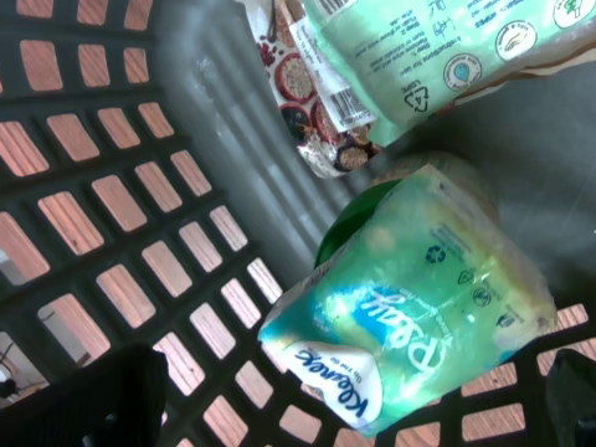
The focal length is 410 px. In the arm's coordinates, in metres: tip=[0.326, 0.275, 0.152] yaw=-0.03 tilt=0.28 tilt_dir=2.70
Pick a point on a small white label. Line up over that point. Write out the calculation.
Small white label: pixel (349, 116)
Spot straight below the gripper: (366, 325)
Offset right in the image ≈ -0.028 m
Offset up in the image ≈ 0.048 m
Image right, in the arm's axes = (cos(yaw), sin(yaw)) = (cos(-0.03), sin(-0.03)) = (1.000, -0.030)
Image up, in the arm's axes = (-sin(yaw), cos(yaw)) = (0.030, 1.000)
Move = offset right × image right + offset up × image up = -0.028 × (1.000, -0.030) + 0.048 × (0.030, 1.000) = (-0.027, 0.049) m
Target = tip + move = (0.326, 0.275) + (-0.027, 0.049) = (0.299, 0.324) m
Length of the move = √((-0.027)² + 0.049²) = 0.056 m
Lined up to begin with (within 0.02 m)? 0.056 ≥ 0.02, so no
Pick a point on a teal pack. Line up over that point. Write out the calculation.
Teal pack: pixel (424, 303)
Spot straight below the gripper: (366, 325)
Offset right in the image ≈ 0.015 m
Offset up in the image ≈ 0.009 m
Image right, in the arm's axes = (cos(yaw), sin(yaw)) = (cos(-0.03), sin(-0.03)) = (1.000, -0.030)
Image up, in the arm's axes = (-sin(yaw), cos(yaw)) = (0.030, 1.000)
Move = offset right × image right + offset up × image up = 0.015 × (1.000, -0.030) + 0.009 × (0.030, 1.000) = (0.015, 0.009) m
Target = tip + move = (0.326, 0.275) + (0.015, 0.009) = (0.341, 0.284) m
Length of the move = √(0.015² + 0.009²) = 0.017 m
Lined up to begin with (within 0.02 m)? 0.017 < 0.02, so yes
